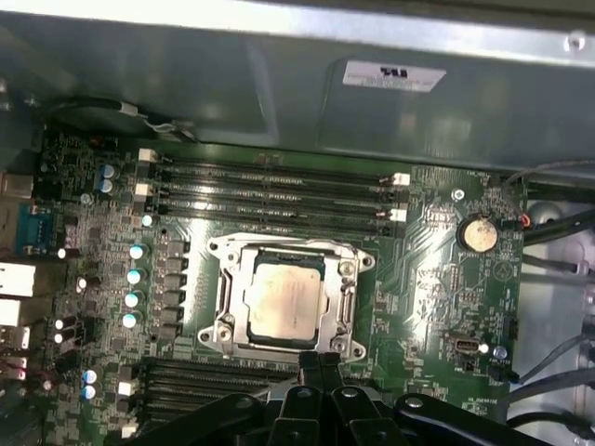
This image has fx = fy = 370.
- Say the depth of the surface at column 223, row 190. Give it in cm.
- 22.6 centimetres.
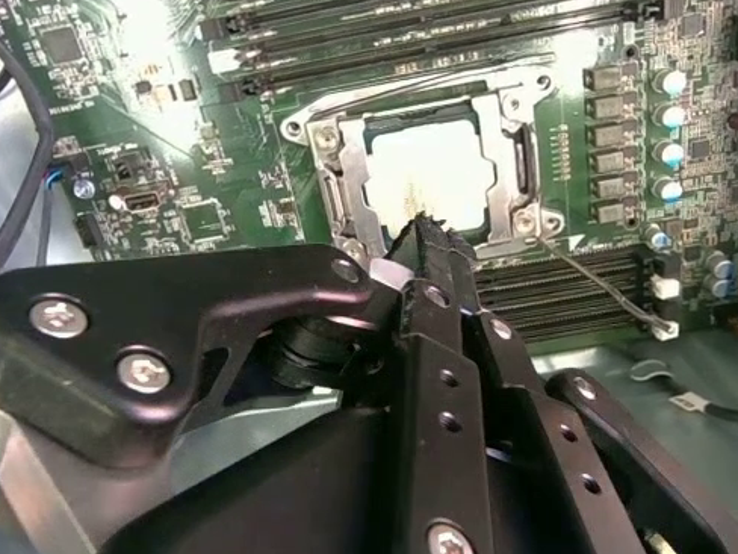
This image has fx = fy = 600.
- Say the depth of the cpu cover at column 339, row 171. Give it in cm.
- 23.2 centimetres.
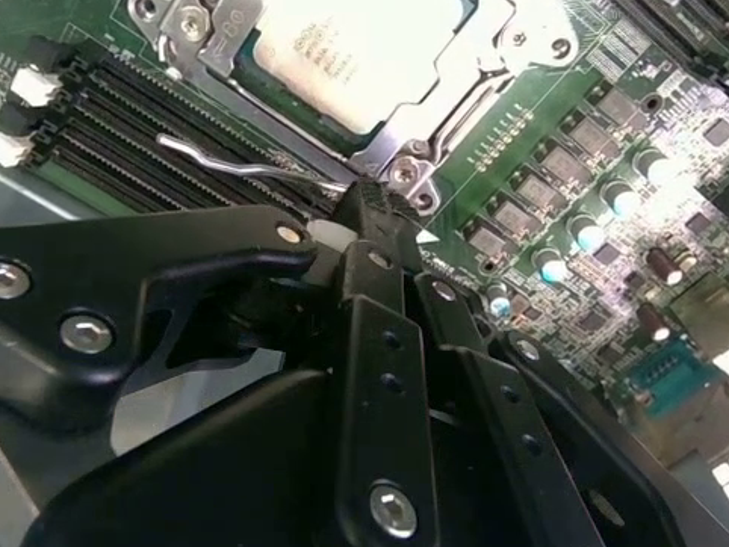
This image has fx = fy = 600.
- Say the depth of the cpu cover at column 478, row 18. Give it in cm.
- 14.9 centimetres.
